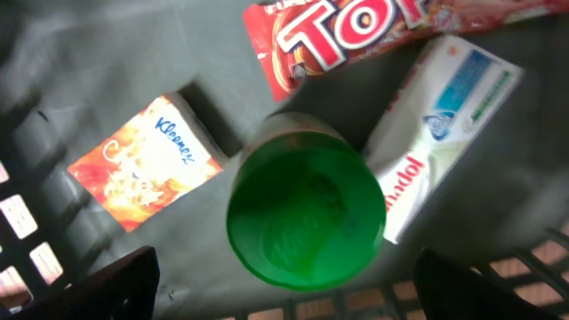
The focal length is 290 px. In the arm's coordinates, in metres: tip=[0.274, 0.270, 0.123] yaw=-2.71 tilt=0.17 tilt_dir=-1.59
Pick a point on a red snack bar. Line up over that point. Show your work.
Red snack bar: at (311, 35)
Spot straight below the gripper: (280, 230)
Gap right in the picture ~ 0.019 m
Gap up in the picture ~ 0.078 m
Picture right, in the arm's axes = (cos(yaw), sin(yaw)) = (cos(-2.71), sin(-2.71)) = (-0.908, -0.418)
Picture up, in the arm's axes = (-sin(yaw), cos(yaw)) = (0.418, -0.908)
Move = gap right * picture right + gap up * picture up = 0.019 * (-0.908, -0.418) + 0.078 * (0.418, -0.908) = (0.015, -0.079) m
Goal = tip + move = (0.274, 0.270) + (0.015, -0.079) = (0.289, 0.191) m
Length of the move = sqrt(0.015**2 + (-0.079)**2) = 0.080 m
Already lined up (within 0.02 m)? 0.080 >= 0.02, so no
